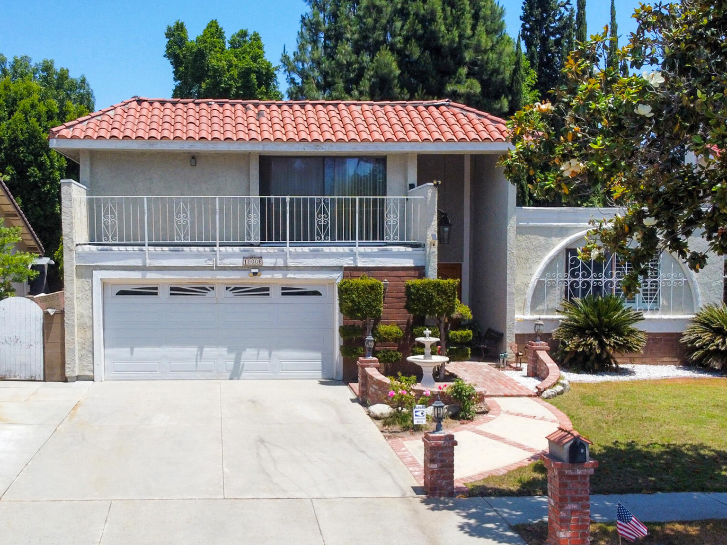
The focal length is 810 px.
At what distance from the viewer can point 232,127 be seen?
16098 millimetres

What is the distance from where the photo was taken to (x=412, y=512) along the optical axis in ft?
27.4

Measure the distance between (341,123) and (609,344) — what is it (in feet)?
22.7

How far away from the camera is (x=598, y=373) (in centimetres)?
1591

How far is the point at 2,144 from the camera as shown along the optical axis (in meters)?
27.0

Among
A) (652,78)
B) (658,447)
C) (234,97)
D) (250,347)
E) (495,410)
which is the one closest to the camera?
(652,78)

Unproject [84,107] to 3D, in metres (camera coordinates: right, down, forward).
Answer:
(-10.48, -6.22, 31.01)

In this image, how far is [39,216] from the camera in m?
27.6

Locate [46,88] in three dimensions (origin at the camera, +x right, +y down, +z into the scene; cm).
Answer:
(-1492, -869, 3885)

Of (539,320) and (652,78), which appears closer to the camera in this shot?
(652,78)

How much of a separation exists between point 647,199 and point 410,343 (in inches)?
280

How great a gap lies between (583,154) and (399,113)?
28.6ft

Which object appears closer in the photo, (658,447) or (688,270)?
(658,447)

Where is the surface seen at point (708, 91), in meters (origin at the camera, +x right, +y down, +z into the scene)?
(3.59, -1.88, 8.33)

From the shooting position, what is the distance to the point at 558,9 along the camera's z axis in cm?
3225

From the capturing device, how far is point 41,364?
14.8 metres

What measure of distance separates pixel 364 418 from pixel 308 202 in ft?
17.0

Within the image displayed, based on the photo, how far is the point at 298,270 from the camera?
15.2m

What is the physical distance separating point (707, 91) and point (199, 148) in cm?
969

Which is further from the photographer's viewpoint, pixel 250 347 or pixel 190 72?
pixel 190 72

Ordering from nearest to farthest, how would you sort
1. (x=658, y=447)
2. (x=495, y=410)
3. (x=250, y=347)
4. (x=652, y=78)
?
(x=652, y=78) → (x=658, y=447) → (x=495, y=410) → (x=250, y=347)

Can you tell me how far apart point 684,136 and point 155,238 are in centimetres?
1061

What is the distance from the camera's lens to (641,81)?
8.50m
